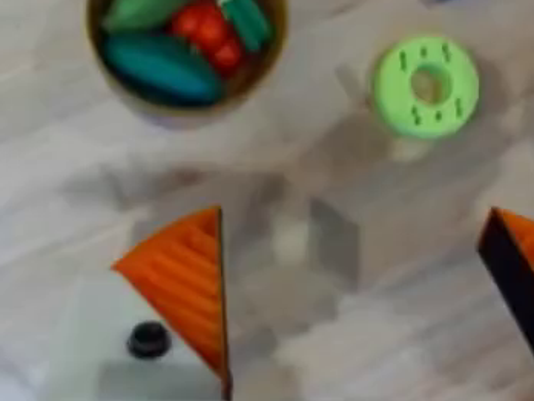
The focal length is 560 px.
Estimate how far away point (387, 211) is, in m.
0.484
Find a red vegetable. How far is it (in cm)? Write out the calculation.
Location: (201, 26)
Edges: (183, 8), (243, 59)
Span in the image = √((243 - 183)² + (59 - 8)²) = 79 px
True span ≈ 5.8 cm
Distance from the camera = focal length · true span / span in the image = 560 · 5.8 / 79 = 41.1 cm
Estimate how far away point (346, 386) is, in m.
0.474
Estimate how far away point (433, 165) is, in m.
0.490
